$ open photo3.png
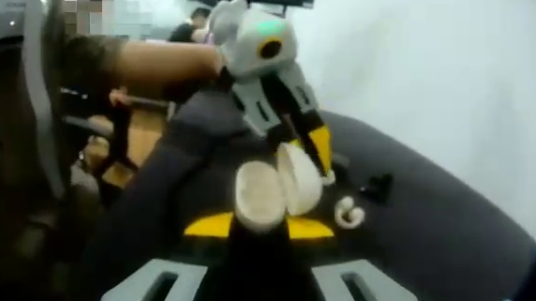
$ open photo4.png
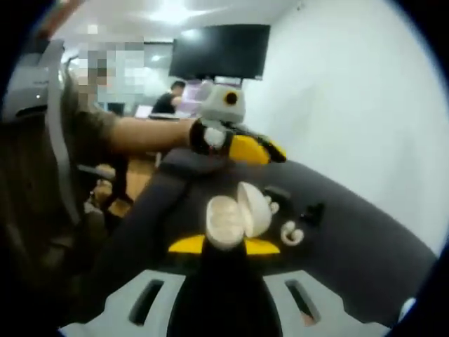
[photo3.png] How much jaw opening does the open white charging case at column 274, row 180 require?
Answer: ~5 centimeters
